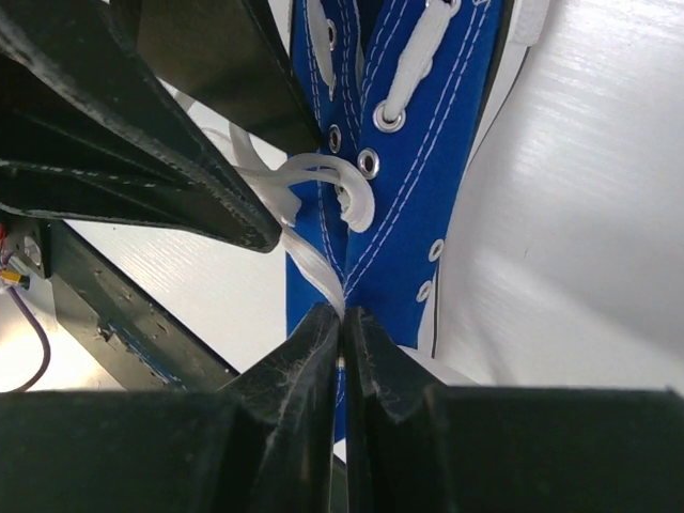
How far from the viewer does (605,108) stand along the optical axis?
14.7cm

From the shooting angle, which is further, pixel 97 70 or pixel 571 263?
pixel 571 263

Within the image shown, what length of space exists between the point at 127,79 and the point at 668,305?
176 mm

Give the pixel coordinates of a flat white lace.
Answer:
[311, 262]

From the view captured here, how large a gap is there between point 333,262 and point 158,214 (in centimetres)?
5.9

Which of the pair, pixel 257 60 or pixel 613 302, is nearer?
pixel 257 60

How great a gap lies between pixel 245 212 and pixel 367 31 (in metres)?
0.07

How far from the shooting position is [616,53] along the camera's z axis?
14.1 cm

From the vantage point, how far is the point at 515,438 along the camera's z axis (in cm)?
3.2

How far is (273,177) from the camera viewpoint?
160mm

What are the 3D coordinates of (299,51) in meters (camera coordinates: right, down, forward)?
(-0.016, -0.077, 0.172)

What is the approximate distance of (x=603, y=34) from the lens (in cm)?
14.1

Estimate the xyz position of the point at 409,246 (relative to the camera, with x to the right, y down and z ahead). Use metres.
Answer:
(0.023, -0.003, 0.154)

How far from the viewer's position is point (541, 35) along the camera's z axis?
151 mm

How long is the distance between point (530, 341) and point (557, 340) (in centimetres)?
1.1

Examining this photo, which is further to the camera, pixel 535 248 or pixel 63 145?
pixel 535 248

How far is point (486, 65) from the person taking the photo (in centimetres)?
13.7

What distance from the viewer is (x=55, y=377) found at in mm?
591
